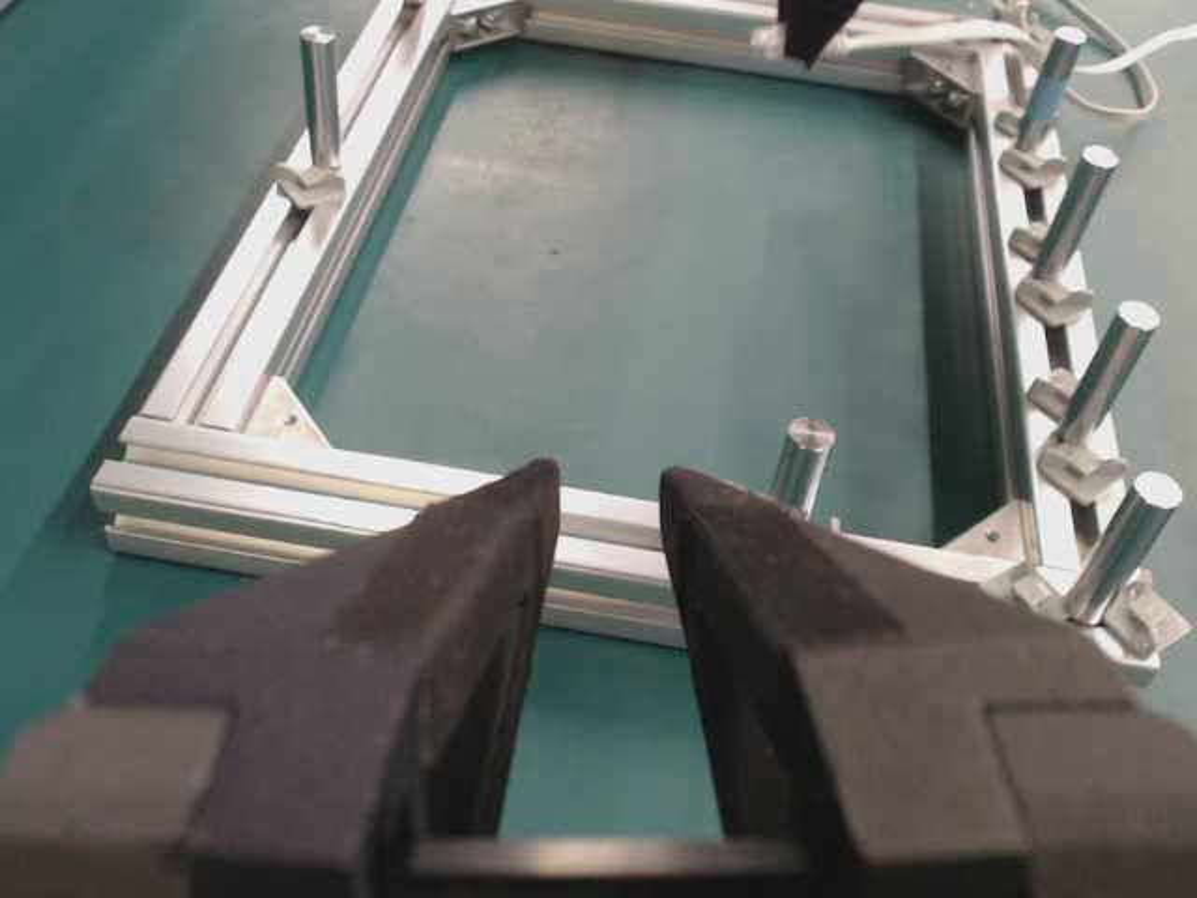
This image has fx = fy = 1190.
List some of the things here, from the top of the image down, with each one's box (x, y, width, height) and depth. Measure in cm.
1. aluminum frame: [92, 0, 1030, 645]; 35.6 cm
2. white cable: [829, 21, 205, 35]; 55.9 cm
3. metal rod: [301, 26, 39, 142]; 41.5 cm
4. metal rod: [1016, 26, 71, 126]; 47.6 cm
5. metal rod: [1032, 146, 86, 135]; 39.8 cm
6. metal rod: [1057, 301, 103, 144]; 34.3 cm
7. metal rod: [771, 417, 65, 101]; 30.2 cm
8. metal rod: [1066, 471, 116, 156]; 29.6 cm

